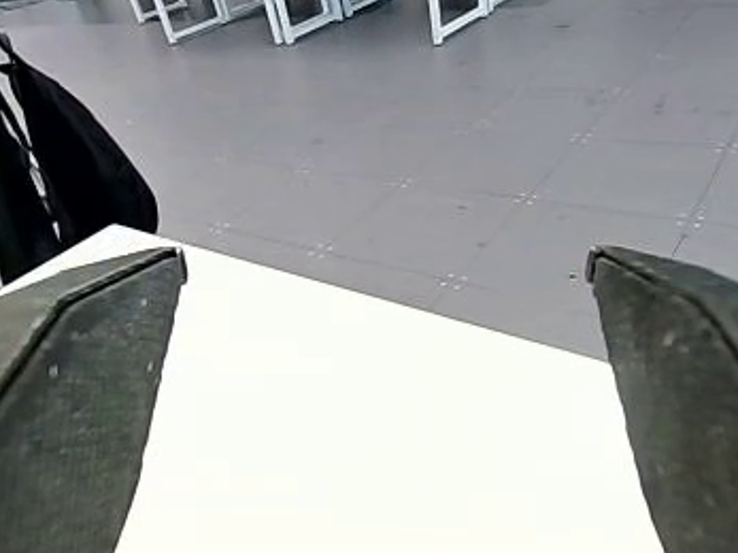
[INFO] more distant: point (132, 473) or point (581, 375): point (581, 375)
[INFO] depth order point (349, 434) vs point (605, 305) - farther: point (349, 434)
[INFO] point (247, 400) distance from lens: 0.443 m
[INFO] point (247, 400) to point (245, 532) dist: 0.097 m
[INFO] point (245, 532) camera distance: 0.364 m
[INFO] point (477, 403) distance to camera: 0.395 m
